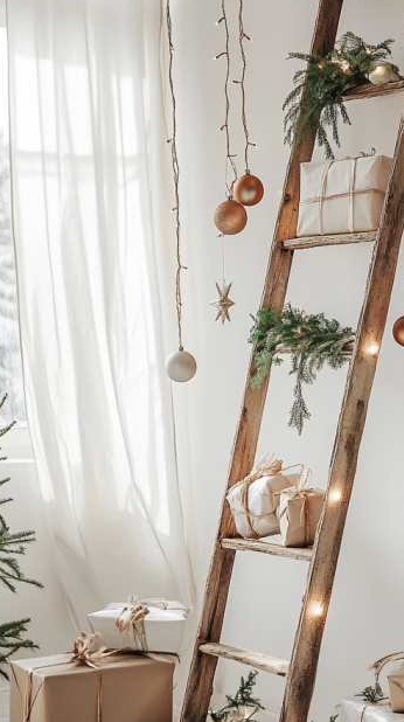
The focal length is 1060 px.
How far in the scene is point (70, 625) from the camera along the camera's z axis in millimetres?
3978

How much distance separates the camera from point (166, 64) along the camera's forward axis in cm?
415

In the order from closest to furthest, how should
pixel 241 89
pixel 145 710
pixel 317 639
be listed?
1. pixel 317 639
2. pixel 145 710
3. pixel 241 89

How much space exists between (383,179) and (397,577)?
1103mm

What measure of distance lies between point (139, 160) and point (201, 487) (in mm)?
1270

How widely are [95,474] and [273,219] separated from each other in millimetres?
1166

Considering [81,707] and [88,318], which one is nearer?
[81,707]

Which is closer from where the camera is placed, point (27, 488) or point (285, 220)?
point (285, 220)

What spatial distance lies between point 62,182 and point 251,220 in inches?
30.9

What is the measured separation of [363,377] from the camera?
2621 mm

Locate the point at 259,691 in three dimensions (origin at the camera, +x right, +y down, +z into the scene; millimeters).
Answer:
(194, 1112, 3540)

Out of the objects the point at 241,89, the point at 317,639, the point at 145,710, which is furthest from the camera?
the point at 241,89

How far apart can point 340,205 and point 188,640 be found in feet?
6.57

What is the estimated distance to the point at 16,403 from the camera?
4204mm

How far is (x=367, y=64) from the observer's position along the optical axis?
9.38 feet

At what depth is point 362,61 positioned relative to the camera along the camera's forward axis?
2.86 meters

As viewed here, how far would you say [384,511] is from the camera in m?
3.02

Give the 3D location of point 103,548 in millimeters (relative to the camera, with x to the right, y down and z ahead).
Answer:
(-366, 696, 3938)

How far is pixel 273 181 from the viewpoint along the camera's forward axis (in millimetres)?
3565

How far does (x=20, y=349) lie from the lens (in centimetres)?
397

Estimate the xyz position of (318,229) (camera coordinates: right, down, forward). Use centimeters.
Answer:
(31, -35, 282)

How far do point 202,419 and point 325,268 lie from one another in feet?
3.19
